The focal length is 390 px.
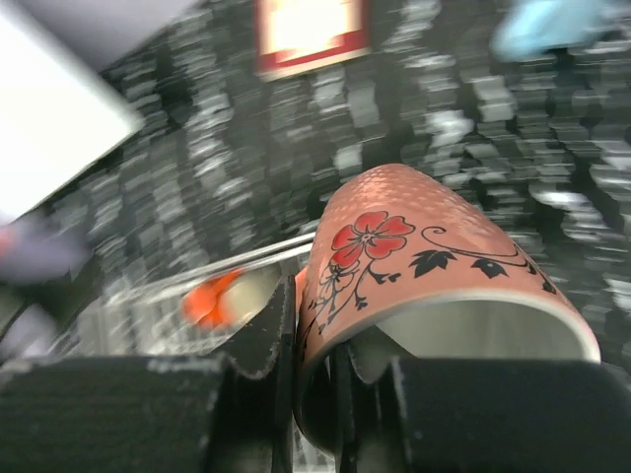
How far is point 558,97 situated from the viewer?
0.388m

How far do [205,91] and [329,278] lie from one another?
0.579 metres

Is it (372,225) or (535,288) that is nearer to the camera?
(535,288)

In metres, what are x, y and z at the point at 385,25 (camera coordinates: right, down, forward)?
(0.082, -0.266, 0.472)

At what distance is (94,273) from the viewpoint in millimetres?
704

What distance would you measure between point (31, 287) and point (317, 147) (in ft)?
1.132

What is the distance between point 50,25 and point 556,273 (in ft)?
2.542

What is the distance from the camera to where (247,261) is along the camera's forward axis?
1.605ft

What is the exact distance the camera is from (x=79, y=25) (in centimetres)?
60.5

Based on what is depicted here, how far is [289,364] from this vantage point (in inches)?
3.27

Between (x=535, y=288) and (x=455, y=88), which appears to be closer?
(x=535, y=288)

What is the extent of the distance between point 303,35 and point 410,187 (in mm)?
450

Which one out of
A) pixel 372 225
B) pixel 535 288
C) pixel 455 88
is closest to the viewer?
pixel 535 288

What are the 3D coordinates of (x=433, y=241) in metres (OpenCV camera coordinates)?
(0.028, 0.000, 0.096)

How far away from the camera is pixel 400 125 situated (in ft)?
1.508

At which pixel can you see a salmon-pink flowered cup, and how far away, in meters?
[424,256], 0.092 meters

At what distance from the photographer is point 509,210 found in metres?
0.405

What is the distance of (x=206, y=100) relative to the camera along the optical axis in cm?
59.7
